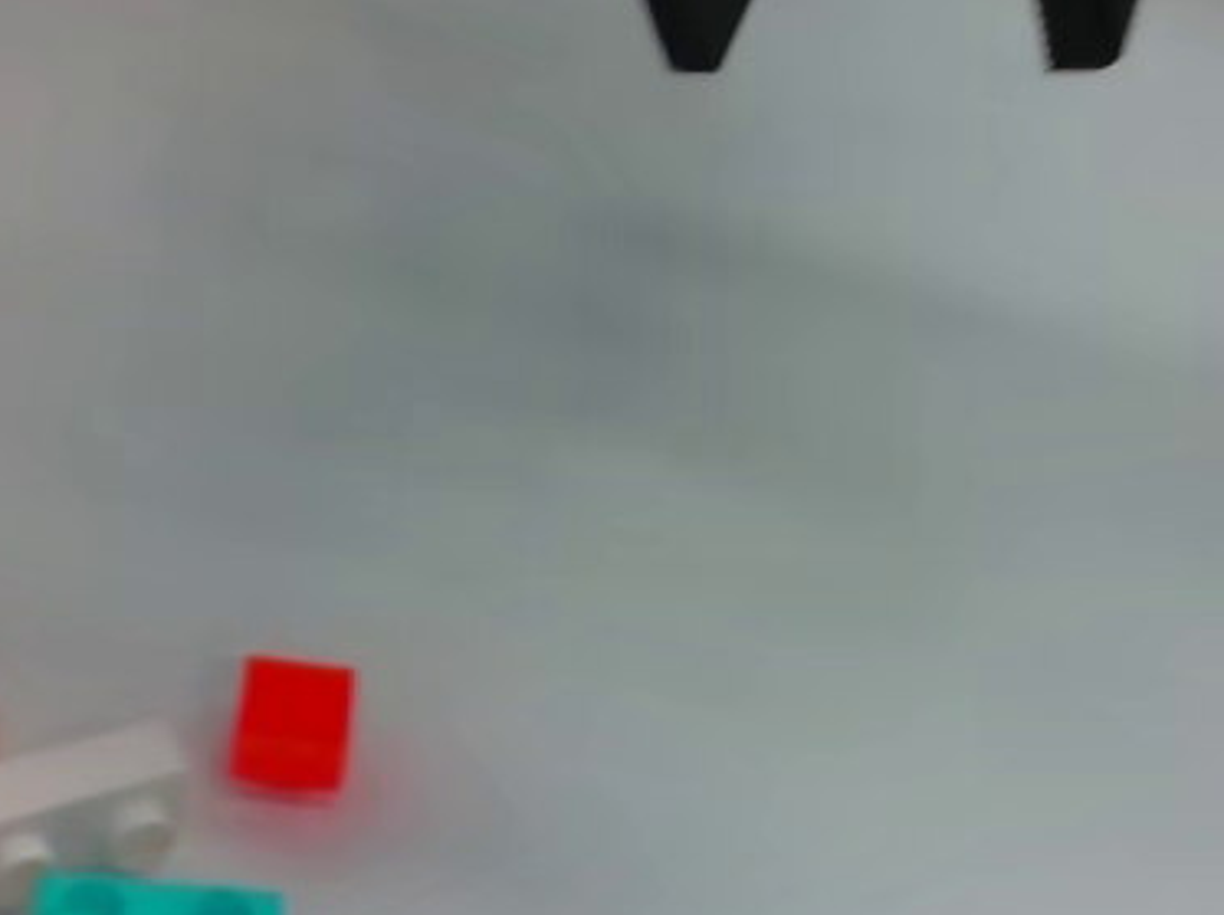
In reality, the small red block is 1.5 centimeters wide.
